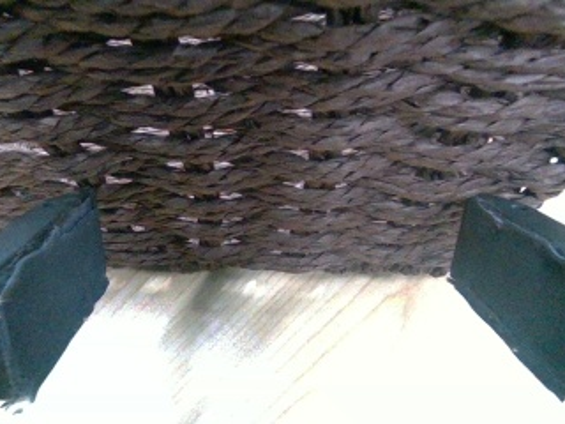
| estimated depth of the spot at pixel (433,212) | 10 cm. |
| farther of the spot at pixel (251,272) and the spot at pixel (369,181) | The spot at pixel (251,272). |
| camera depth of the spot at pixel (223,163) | 9 cm. |
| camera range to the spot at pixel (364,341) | 13 cm. |
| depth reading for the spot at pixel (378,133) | 7 cm. |
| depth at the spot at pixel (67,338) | 7 cm. |
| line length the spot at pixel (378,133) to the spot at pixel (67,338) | 7 cm. |
